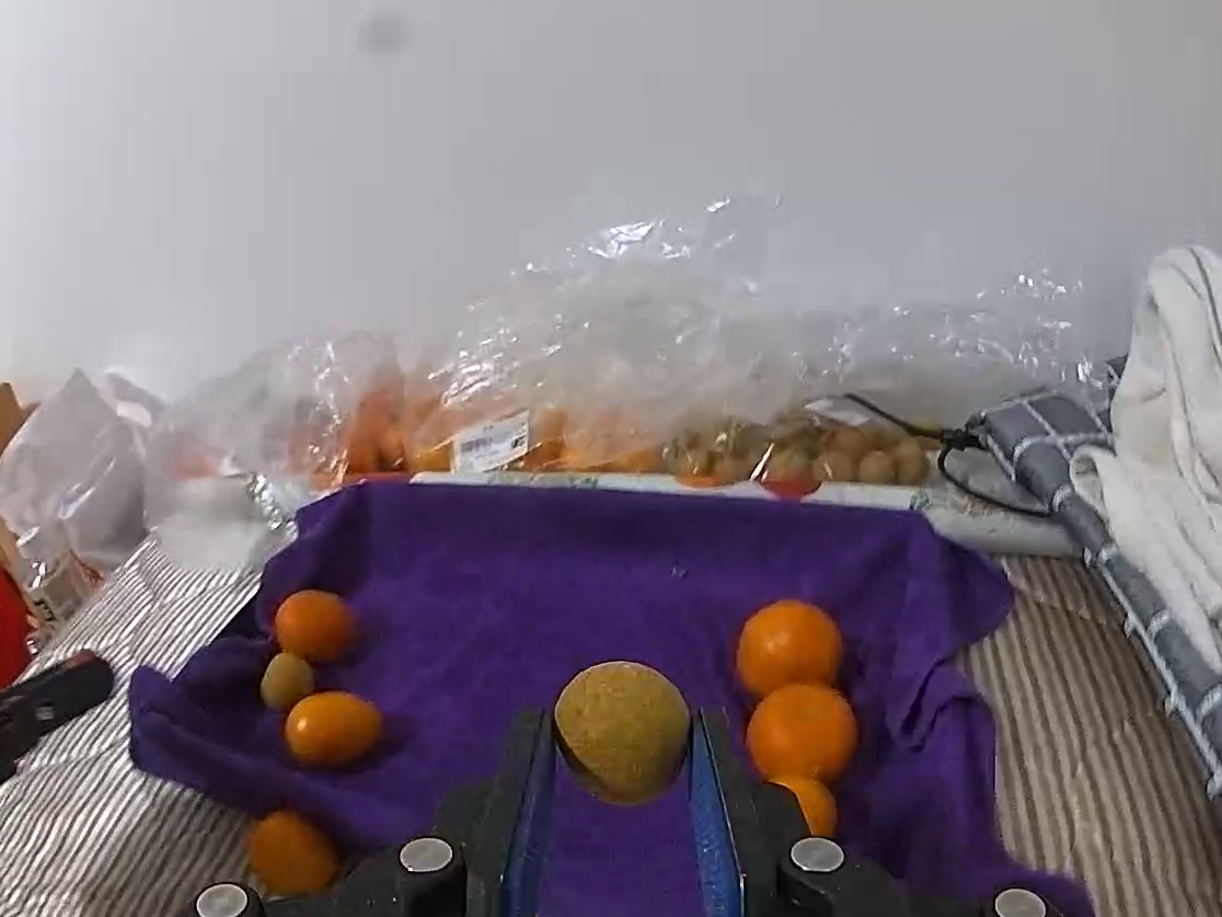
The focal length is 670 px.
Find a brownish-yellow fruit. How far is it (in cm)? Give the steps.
Pixel: (619, 730)
Endpoints: (576, 673), (671, 784)
Apparent size = √((671 − 576)² + (784 − 673)²) = 146 px
Physical size ≈ 2.5 cm
Depth = focal length × physical size ÷ apparent size = 670 × 2.5 ÷ 146 = 11.5 cm
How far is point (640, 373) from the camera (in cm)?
41.3
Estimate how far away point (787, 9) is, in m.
0.322
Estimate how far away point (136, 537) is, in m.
0.559
